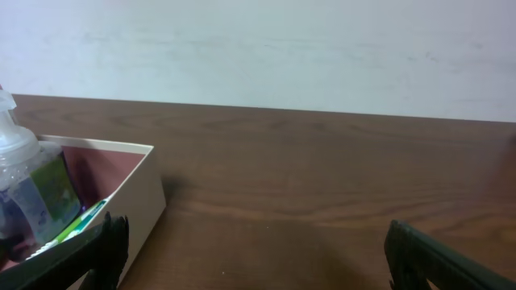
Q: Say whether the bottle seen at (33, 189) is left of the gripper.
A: Yes
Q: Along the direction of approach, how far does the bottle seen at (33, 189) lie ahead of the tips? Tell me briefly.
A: It's 12.7 cm.
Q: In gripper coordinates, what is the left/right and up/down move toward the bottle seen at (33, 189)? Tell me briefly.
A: You'd move 20.6 cm left and 6.7 cm down.
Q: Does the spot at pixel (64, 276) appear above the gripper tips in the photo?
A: No.
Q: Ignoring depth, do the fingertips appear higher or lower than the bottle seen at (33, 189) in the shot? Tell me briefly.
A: The fingertips are lower in the shot.
